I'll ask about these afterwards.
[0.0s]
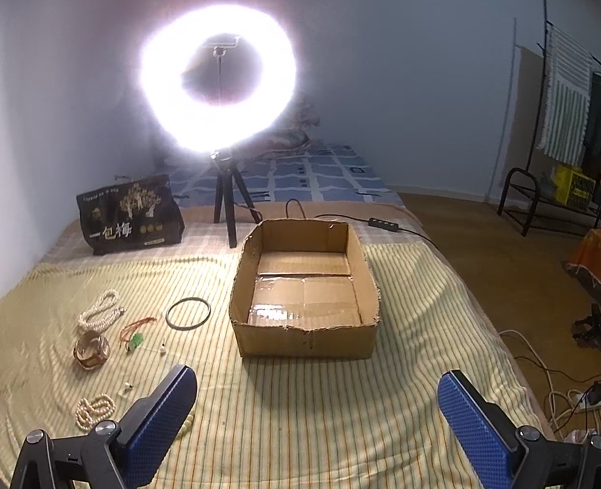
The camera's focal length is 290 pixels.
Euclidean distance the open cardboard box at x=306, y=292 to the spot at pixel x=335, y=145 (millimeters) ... 1451
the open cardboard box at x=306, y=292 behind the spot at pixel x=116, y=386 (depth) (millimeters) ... 154
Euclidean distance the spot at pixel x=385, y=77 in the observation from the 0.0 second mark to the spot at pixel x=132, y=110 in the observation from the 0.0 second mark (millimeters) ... 1430
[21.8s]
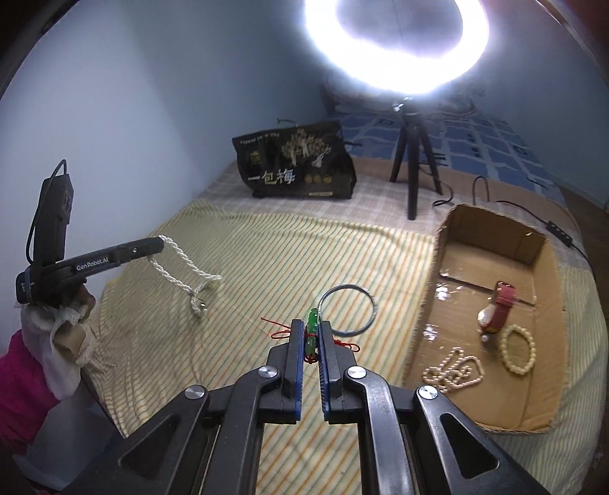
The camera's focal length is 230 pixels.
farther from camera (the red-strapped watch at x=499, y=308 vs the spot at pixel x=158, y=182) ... spot at pixel x=158, y=182
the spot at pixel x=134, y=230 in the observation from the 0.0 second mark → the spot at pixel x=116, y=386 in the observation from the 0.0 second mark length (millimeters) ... 366
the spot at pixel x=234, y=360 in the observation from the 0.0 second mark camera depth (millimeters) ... 329
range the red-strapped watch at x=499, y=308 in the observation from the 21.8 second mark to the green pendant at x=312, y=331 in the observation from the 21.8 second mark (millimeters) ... 192
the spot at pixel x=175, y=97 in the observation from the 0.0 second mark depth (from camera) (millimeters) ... 468
